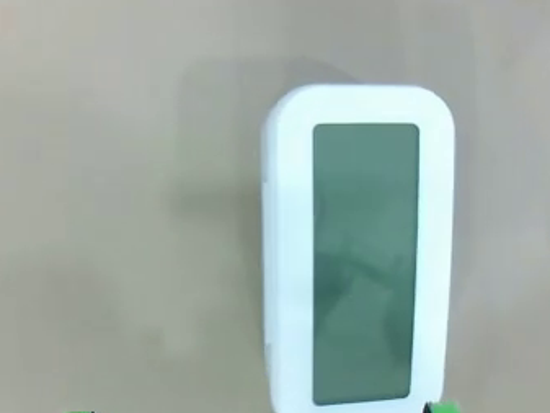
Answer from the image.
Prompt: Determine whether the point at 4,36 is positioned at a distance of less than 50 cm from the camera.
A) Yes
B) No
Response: A

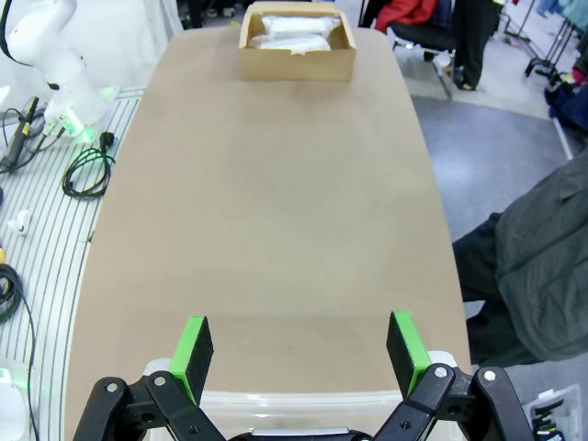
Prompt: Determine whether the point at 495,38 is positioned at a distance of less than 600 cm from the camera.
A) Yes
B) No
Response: A

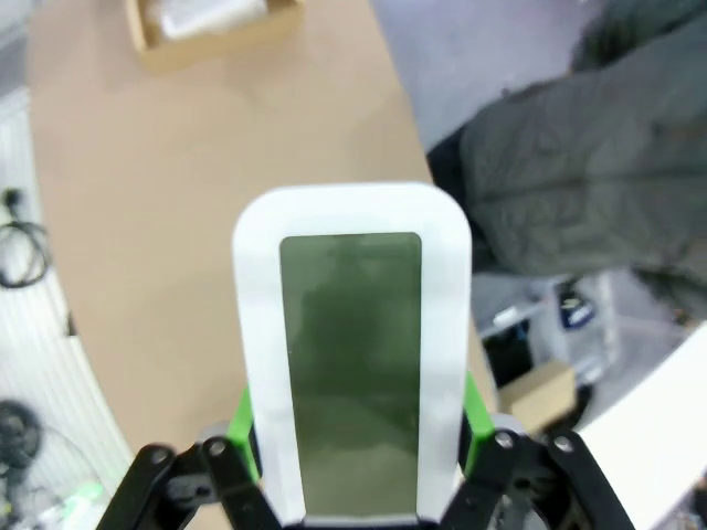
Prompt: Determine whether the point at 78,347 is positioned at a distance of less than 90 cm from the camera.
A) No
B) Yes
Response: B

